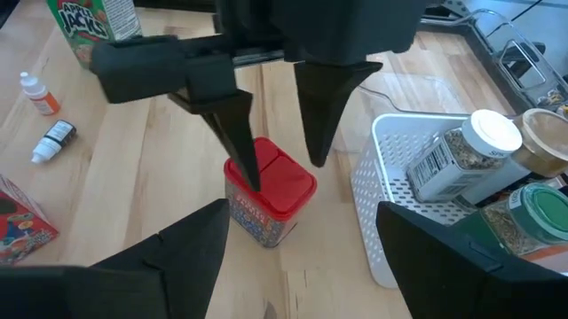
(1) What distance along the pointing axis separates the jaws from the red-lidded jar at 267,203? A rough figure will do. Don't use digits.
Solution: Nine centimetres
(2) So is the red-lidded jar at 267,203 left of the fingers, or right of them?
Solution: Left
